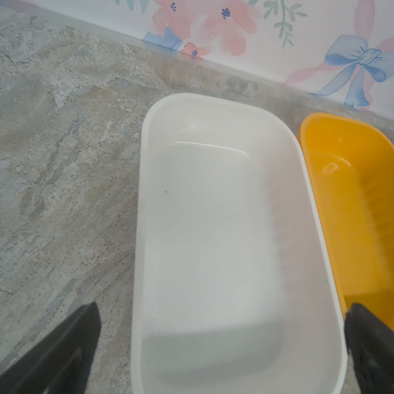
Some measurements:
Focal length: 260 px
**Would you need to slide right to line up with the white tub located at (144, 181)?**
Nope.

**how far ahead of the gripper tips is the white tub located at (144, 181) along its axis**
Roughly 10.9 cm.

